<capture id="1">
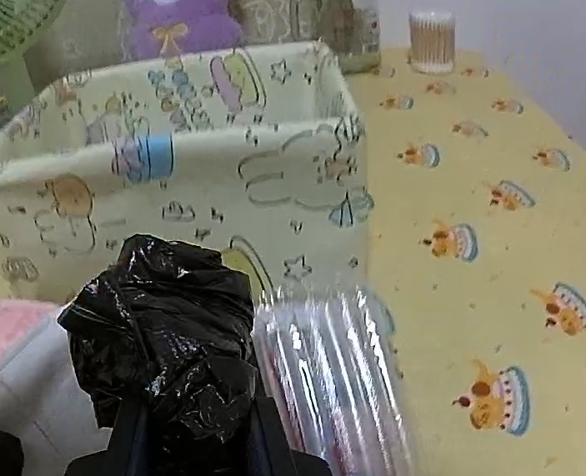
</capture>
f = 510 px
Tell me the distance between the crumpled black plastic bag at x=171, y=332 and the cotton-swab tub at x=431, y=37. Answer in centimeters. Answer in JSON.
{"estimate_cm": 54.9}

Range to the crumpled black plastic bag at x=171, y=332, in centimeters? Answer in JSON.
{"estimate_cm": 11.7}

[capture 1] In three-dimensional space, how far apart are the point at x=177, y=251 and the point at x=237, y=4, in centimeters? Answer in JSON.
{"estimate_cm": 59.5}

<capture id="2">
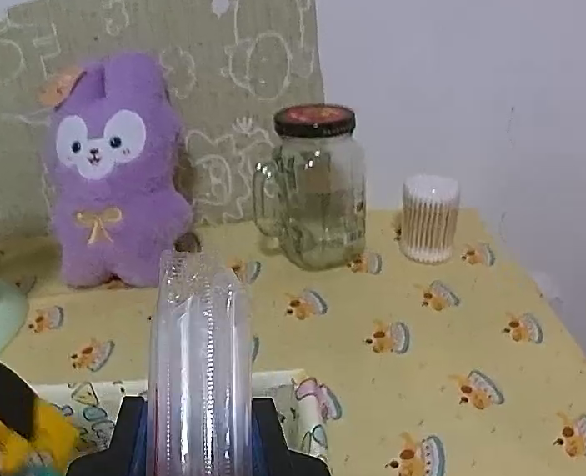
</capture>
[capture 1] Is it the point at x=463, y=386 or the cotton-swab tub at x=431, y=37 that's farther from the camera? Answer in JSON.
{"estimate": "cotton-swab tub at x=431, y=37"}

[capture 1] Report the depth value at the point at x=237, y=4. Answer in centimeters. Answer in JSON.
{"estimate_cm": 64.2}

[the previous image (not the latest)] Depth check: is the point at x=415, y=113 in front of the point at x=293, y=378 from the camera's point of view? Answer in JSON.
{"estimate": false}

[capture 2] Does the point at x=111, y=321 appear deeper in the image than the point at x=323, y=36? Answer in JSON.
{"estimate": false}

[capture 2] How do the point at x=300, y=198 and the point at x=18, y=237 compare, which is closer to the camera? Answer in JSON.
{"estimate": "point at x=300, y=198"}

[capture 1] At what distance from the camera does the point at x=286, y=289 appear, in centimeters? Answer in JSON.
{"estimate_cm": 26.0}

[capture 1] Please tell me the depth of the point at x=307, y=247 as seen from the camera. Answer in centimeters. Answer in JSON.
{"estimate_cm": 24.7}

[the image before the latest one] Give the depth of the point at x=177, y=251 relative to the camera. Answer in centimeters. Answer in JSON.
{"estimate_cm": 14.1}

